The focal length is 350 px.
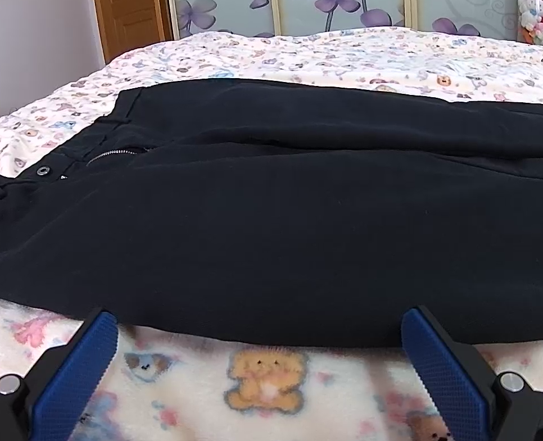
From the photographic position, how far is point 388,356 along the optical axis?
11.9cm

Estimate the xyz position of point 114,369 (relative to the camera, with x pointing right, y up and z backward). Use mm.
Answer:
(-65, -63, -124)

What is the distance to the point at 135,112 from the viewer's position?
440 millimetres

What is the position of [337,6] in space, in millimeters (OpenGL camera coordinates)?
(418, 1319, -1815)

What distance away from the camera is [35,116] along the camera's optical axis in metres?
0.488

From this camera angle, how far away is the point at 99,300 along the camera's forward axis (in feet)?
0.473

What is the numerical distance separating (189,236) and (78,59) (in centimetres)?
324.4

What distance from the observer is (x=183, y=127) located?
0.327 metres

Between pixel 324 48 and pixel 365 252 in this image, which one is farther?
pixel 324 48

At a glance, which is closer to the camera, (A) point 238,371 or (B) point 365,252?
(A) point 238,371

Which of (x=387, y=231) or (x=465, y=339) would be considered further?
(x=387, y=231)

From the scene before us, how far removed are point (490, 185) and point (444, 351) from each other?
175 mm

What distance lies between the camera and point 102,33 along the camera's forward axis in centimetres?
268.2

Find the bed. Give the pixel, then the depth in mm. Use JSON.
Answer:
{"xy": [262, 438], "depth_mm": 95}

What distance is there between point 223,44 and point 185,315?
3.176 ft

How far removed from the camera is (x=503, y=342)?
4.77 inches

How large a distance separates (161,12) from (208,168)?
233.0 cm

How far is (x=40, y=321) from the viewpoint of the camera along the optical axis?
0.141m
